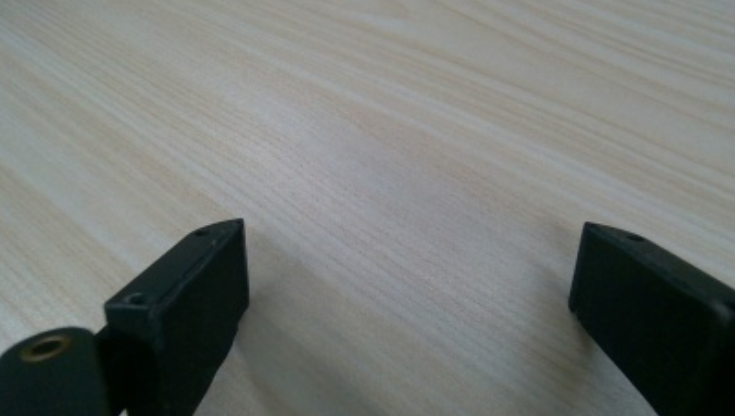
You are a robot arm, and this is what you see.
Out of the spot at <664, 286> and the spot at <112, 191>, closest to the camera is the spot at <664, 286>.
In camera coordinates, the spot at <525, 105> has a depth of 13.5 cm.
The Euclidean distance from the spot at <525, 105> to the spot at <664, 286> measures 8.7 cm.
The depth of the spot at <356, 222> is 11.5 cm.
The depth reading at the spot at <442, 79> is 14.1 cm.
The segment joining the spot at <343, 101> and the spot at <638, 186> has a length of 9.7 cm.
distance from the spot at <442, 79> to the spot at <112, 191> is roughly 11.4 cm
